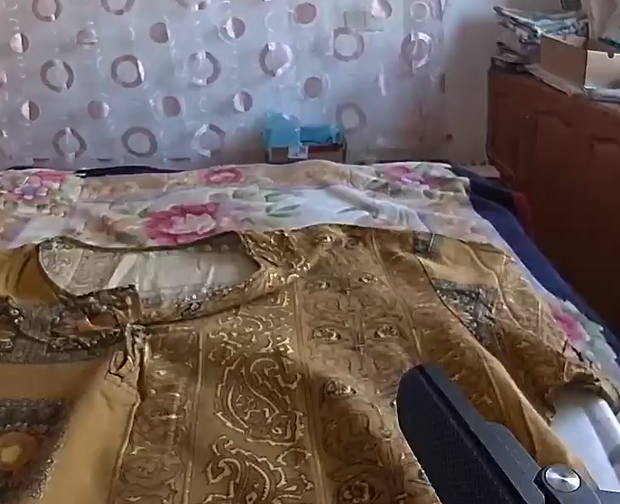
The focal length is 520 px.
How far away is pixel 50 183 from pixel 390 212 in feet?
3.127

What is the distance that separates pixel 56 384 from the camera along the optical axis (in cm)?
30.7

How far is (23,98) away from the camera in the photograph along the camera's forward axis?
1966 millimetres

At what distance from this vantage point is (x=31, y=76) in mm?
1930

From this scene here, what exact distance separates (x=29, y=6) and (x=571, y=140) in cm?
218.2

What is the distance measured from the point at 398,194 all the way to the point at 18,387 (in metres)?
1.160

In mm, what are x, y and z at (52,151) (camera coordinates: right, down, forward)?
(-1131, -447, 2081)

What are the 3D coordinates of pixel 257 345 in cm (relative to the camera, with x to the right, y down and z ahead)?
(-3.4, 6.2, 34.3)

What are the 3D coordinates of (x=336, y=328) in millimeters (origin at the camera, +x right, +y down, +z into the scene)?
(20, 55, 375)

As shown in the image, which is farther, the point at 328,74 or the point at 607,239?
the point at 328,74

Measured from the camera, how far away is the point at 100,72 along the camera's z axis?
1.966 m

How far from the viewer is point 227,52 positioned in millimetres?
1998

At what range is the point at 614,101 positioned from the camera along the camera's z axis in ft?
4.638

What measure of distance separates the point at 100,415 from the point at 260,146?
6.483 feet

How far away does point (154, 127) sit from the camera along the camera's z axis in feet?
6.854

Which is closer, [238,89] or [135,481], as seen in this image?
[135,481]

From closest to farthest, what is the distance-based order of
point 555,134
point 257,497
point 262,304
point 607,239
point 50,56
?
point 257,497, point 262,304, point 607,239, point 555,134, point 50,56

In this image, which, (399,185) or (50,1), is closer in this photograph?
(399,185)

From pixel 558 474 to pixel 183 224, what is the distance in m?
1.165

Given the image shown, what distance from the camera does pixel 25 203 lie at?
4.064 feet

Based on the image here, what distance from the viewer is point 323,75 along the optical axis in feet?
6.810

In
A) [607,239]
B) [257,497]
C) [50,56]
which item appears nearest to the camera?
[257,497]

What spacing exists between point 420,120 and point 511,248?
1199mm
